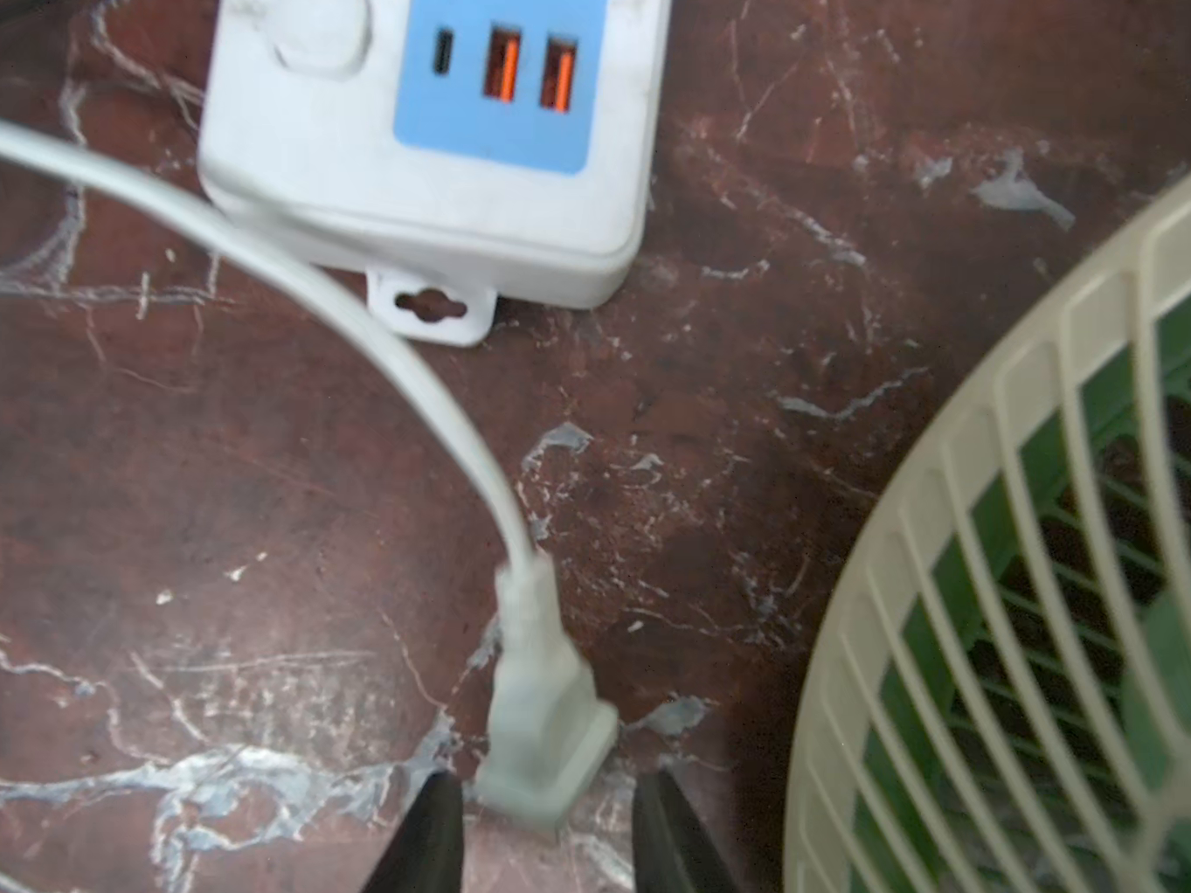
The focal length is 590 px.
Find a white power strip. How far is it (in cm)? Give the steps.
Pixel: (435, 88)
Opposite edges: (199, 146), (652, 146)
Size in the image = 652 - 199 = 453 px
Real size ≈ 7.9 cm
Depth = focal length * real size / size in the image = 590 * 7.9 / 453 = 10.3 cm
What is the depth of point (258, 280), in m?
0.130
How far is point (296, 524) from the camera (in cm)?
12.9
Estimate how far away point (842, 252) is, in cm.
13.8
